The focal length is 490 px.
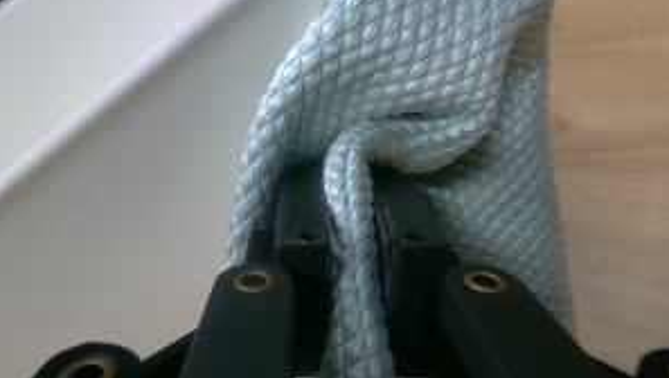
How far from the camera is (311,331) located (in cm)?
7.8

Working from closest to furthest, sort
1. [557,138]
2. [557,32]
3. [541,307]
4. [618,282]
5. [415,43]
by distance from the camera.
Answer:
[541,307] → [415,43] → [618,282] → [557,138] → [557,32]

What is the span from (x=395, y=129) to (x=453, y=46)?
1.8 cm

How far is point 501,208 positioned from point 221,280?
0.060 meters

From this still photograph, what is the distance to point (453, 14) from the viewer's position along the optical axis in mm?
90

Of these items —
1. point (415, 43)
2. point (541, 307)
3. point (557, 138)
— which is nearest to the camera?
point (541, 307)

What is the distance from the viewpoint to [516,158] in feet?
0.334

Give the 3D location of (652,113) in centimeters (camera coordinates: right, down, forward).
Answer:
(12.3, -3.0, 20.1)

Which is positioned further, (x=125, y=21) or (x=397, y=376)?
(x=125, y=21)

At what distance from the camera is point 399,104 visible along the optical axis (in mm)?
95

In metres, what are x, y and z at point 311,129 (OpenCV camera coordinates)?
(-0.005, -0.012, 0.094)

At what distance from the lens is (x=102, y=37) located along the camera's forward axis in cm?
23.4

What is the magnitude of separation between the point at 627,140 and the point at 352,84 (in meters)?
0.154

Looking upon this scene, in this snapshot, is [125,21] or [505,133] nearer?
[505,133]

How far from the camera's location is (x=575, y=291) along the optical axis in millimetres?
174

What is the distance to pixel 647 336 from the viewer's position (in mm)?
158

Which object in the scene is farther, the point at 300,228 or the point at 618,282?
the point at 618,282

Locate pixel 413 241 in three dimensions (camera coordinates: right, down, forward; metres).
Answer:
(0.012, 0.008, 0.079)

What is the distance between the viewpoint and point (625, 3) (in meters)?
0.241

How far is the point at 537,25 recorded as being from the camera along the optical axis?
0.097 metres

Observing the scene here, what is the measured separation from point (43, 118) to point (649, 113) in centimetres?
27.7

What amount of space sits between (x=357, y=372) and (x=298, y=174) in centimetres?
3.9

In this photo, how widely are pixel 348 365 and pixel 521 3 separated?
2.79 inches
